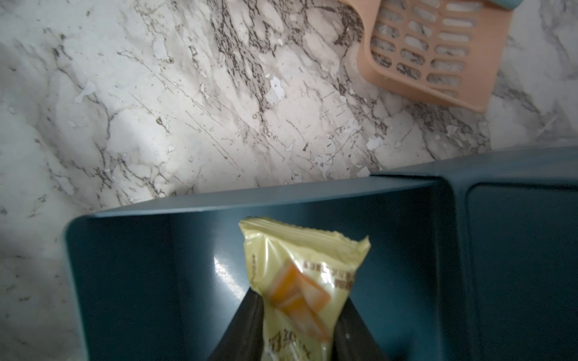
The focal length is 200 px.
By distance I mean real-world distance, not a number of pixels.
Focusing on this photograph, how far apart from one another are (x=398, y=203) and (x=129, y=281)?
0.563 ft

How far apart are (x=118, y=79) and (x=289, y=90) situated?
0.112 metres

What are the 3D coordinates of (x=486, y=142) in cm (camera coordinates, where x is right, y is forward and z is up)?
(16.1, 16.6, 2.9)

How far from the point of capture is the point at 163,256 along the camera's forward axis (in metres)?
0.127

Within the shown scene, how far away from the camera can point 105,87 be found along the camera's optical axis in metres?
0.131

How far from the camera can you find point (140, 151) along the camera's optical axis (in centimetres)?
13.5

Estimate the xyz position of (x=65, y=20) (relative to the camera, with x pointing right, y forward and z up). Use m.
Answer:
(-0.141, 0.127, 0.093)

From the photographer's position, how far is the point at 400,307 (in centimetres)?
15.8

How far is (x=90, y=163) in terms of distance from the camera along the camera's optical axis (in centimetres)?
13.2

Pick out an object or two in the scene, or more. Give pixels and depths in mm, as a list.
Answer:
- pale yellow cookie packet (300, 268): 73 mm
- peach slotted scoop (438, 53): 157 mm

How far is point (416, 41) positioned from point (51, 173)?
0.270 meters

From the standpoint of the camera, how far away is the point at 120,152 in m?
0.133

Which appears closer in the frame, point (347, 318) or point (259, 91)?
point (347, 318)

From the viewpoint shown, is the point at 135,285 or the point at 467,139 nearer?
the point at 135,285

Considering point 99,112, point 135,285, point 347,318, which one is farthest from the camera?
point 99,112

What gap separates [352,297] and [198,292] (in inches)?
4.44

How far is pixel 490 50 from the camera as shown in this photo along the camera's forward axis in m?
0.144

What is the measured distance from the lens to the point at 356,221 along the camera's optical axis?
15.1 cm
